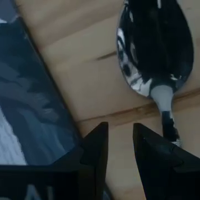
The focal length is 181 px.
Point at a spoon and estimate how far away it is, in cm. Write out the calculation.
Position in the image: (156, 47)
Opposite edges: (122, 73), (190, 73)
Apparent size = 190 - 122 = 68 px
Real size ≈ 3.6 cm
Distance = focal length * real size / apparent size = 181 * 3.6 / 68 = 9.6 cm
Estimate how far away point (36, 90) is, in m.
0.124
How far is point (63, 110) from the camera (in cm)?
12.3
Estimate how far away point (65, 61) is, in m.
0.119
